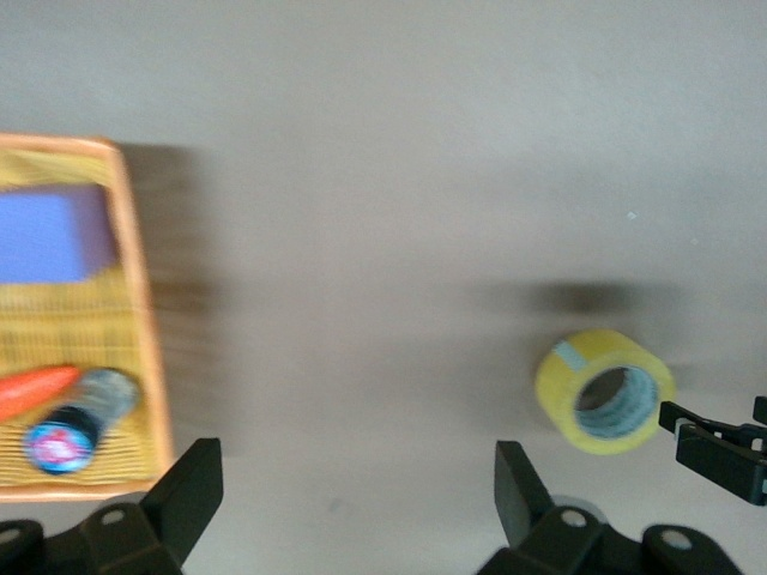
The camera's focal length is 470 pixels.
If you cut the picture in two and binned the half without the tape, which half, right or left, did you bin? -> left
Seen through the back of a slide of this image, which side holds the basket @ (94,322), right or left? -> right
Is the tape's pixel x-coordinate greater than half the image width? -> yes
